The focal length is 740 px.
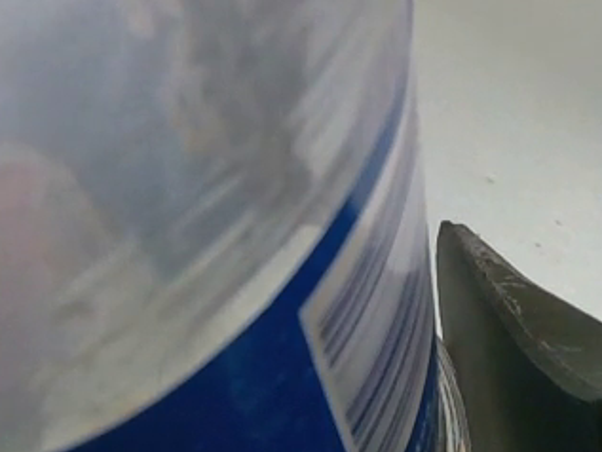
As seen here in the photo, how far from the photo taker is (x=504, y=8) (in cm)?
32.1

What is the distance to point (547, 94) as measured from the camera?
1.038ft

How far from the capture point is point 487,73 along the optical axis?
321 mm

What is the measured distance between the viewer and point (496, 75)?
0.320 m

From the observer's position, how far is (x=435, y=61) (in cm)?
32.5

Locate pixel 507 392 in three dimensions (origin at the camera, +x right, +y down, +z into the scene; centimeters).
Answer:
(2.7, 2.2, 9.8)

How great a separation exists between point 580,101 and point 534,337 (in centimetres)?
24.6

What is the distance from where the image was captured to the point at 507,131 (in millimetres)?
319

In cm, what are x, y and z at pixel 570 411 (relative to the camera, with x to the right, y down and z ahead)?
(2.7, 1.8, 7.5)

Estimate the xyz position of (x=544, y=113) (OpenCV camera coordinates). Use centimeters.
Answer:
(10.6, -4.9, 31.6)

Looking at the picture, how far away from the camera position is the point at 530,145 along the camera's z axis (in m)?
0.317

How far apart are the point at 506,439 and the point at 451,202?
22.9 cm

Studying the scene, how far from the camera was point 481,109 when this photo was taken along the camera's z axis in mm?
321

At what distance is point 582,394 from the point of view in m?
0.075
